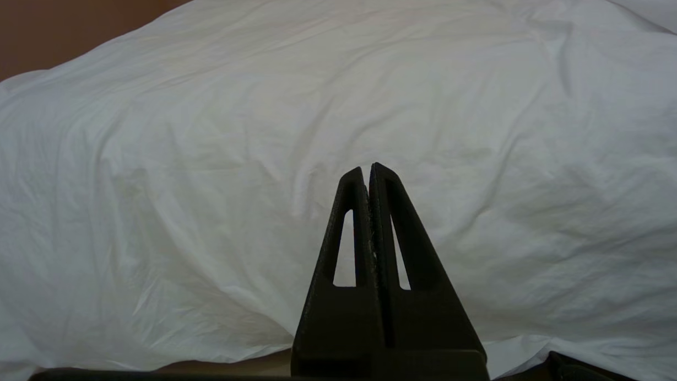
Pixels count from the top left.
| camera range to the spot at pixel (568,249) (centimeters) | 42.9 |
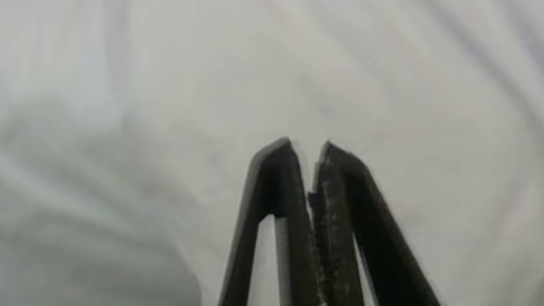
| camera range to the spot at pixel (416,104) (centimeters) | 39.1 |
